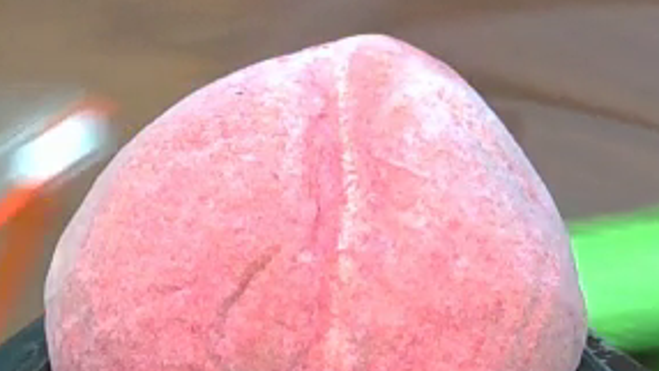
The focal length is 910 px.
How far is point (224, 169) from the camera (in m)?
0.107
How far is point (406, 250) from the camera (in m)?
0.101
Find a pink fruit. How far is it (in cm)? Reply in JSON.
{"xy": [314, 284], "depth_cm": 9.9}
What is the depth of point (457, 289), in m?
0.101
